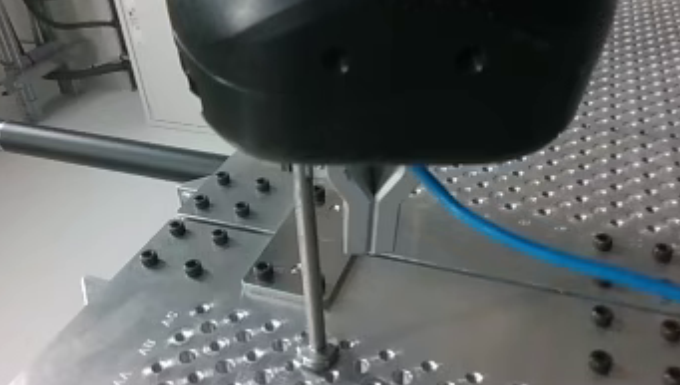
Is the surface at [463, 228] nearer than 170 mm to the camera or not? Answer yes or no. No
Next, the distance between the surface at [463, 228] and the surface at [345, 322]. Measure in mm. About 104 mm
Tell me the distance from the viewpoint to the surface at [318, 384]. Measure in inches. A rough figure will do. About 11 in
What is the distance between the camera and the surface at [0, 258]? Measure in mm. About 1469 mm
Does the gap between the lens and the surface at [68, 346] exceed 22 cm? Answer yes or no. Yes
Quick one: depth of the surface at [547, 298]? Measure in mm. About 313 mm
